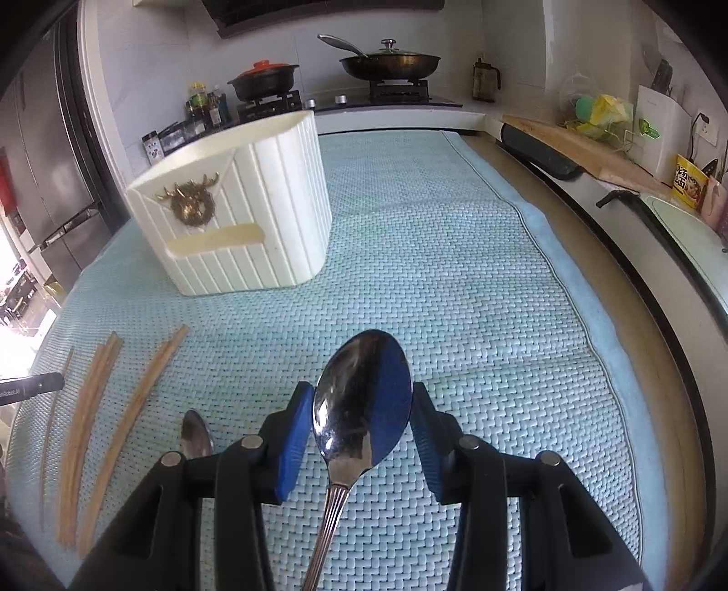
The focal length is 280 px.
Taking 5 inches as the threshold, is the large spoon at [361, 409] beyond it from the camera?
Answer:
no
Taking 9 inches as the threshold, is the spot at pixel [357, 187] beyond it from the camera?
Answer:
yes
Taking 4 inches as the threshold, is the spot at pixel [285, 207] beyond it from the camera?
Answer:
yes
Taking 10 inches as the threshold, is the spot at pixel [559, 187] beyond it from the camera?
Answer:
yes
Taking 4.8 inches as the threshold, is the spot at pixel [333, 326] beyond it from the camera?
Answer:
yes
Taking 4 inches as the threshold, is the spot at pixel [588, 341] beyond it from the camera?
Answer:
yes
